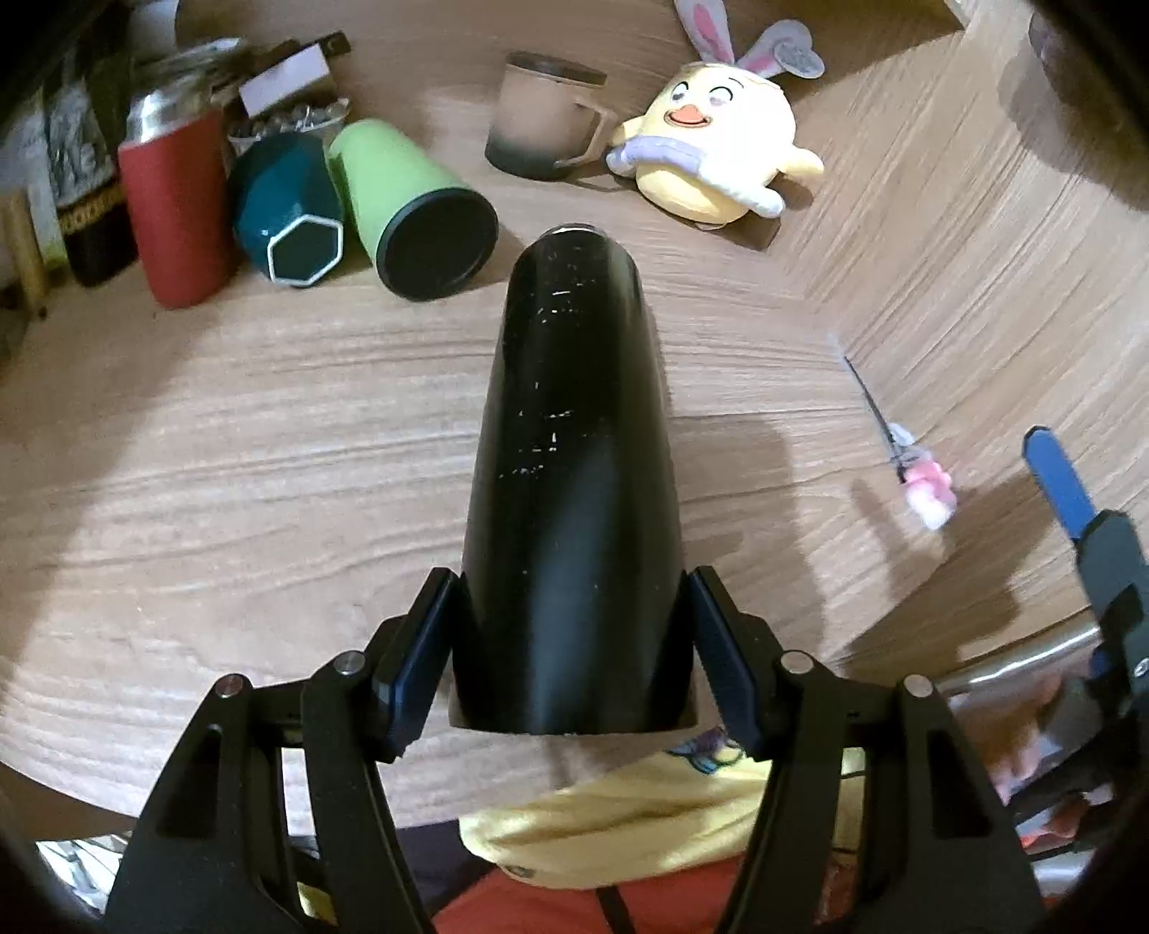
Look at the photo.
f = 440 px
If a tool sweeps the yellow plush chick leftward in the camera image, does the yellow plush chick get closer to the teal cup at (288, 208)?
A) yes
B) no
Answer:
A) yes
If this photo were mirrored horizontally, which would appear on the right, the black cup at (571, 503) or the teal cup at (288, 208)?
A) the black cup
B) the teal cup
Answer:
B) the teal cup
